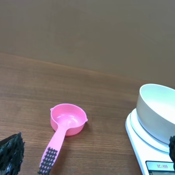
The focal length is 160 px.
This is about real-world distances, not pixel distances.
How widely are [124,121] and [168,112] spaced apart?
4.64 inches

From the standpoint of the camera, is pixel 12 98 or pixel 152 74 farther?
pixel 152 74

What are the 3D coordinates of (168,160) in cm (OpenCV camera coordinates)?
(15.8, 14.1, 29.1)

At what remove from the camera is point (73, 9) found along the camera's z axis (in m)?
0.52

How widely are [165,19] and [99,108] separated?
40.4 cm

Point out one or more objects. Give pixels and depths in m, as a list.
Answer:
- plain brown wall (100,33): 0.562 m
- pink scoop (64,127): 0.292 m
- white scale (143,148): 0.304 m
- white bowl (173,117): 0.383 m

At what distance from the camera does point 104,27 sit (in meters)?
0.55

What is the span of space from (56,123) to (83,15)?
1.274 ft

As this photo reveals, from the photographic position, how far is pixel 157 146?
0.994 ft

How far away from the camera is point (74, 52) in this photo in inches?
23.47

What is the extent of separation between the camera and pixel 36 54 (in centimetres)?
59.6

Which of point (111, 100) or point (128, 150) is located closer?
point (128, 150)

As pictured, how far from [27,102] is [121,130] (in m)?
0.23

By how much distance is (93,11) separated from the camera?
524mm

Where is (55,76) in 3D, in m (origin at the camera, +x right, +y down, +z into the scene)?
(-0.103, -0.037, 0.525)

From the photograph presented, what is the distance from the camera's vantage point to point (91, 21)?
0.54 m

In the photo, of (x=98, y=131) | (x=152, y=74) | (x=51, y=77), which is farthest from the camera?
(x=152, y=74)

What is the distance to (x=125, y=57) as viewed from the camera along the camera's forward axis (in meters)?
0.61
